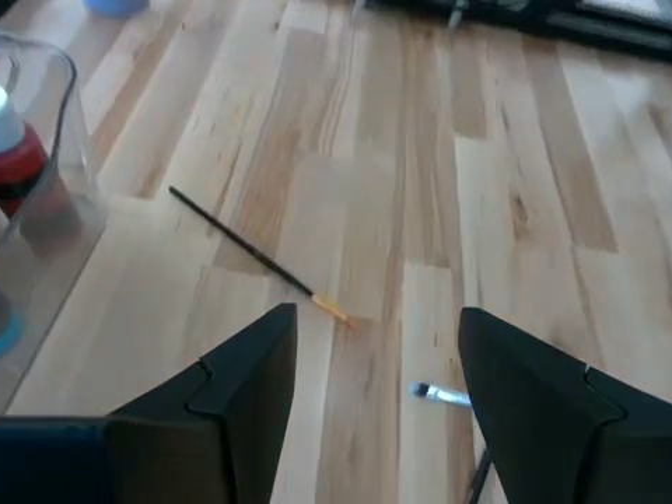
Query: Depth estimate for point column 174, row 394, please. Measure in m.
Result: About 0.06 m.
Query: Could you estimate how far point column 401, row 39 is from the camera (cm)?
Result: It's about 48 cm away.
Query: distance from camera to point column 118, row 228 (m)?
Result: Around 0.30 m.
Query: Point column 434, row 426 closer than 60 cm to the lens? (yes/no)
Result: yes
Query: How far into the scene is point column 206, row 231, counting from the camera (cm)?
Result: About 31 cm.
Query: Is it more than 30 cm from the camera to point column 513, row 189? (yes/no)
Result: yes
